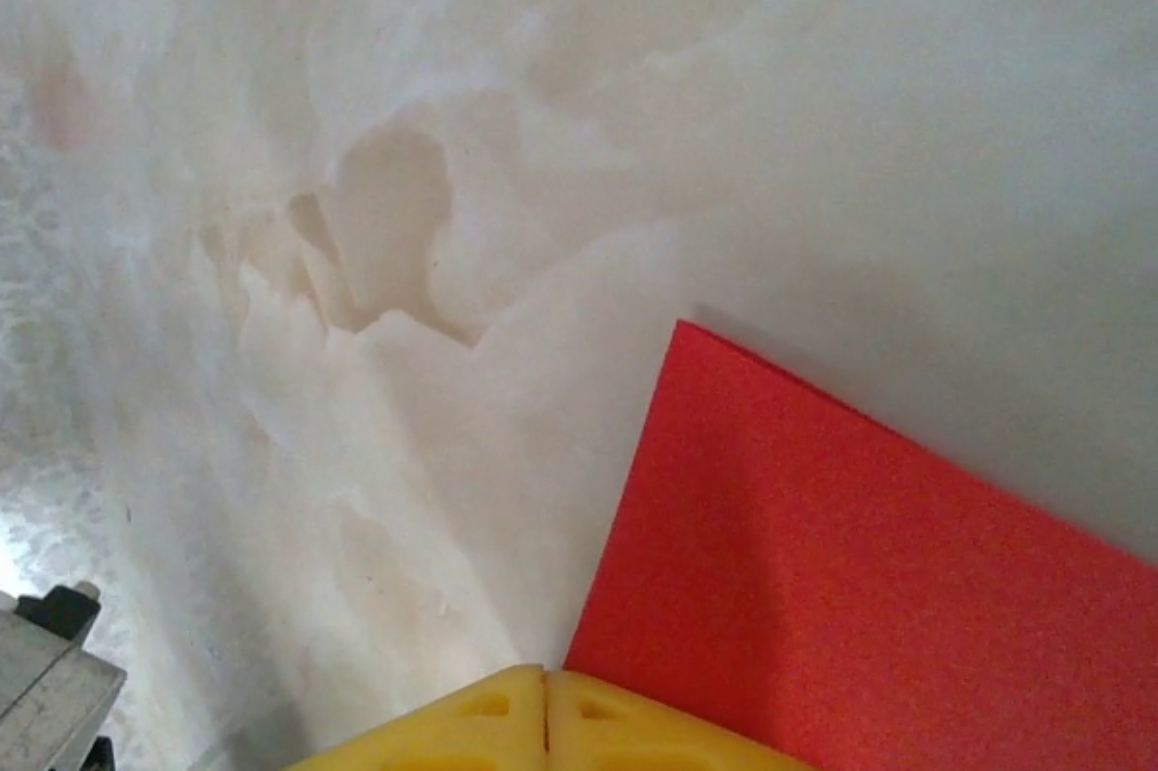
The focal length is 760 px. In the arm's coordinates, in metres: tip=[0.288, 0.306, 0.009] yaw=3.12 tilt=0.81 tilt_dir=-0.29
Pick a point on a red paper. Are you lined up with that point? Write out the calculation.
Red paper: at (814, 586)
Spot straight below the gripper: (561, 700)
Offset right in the image ≈ 0.031 m
Offset up in the image ≈ 0.027 m
Image right, in the arm's axes = (cos(yaw), sin(yaw)) = (cos(3.12), sin(3.12)) = (-1.000, 0.022)
Image up, in the arm's axes = (-sin(yaw), cos(yaw)) = (-0.022, -1.000)
Move = offset right × image right + offset up × image up = 0.031 × (-1.000, 0.022) + 0.027 × (-0.022, -1.000) = (-0.032, -0.026) m
New position = tip + move = (0.288, 0.306) + (-0.032, -0.026) = (0.256, 0.280) m
Length of the move = √((-0.032)² + (-0.026)²) = 0.041 m
Lined up (within 0.02 m)? 0.041 ≥ 0.02, so no
